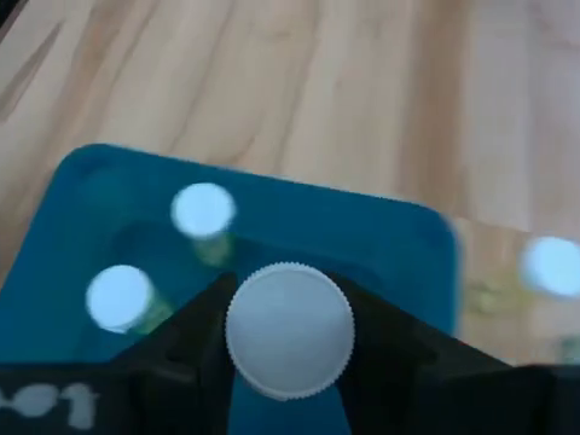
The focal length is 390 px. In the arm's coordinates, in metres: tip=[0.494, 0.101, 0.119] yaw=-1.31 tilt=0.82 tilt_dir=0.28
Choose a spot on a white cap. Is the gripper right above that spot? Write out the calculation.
White cap: at (289, 301)
Spot straight below the gripper: (284, 289)
Gap right in the picture ≈ -0.001 m
Gap up in the picture ≈ -0.011 m
Picture right, in the arm's axes = (cos(yaw), sin(yaw)) = (cos(-1.31), sin(-1.31)) = (0.258, -0.966)
Picture up, in the arm's axes = (-sin(yaw), cos(yaw)) = (0.966, 0.258)
Move = gap right × picture right + gap up × picture up = -0.001 × (0.258, -0.966) + (-0.011) × (0.966, 0.258) = (-0.011, -0.002) m
Goal = tip + move = (0.494, 0.101) + (-0.011, -0.002) = (0.483, 0.099) m
Length of the move = √((-0.011)² + (-0.002)²) = 0.011 m
Lined up (within 0.02 m)? 0.011 < 0.02, so yes
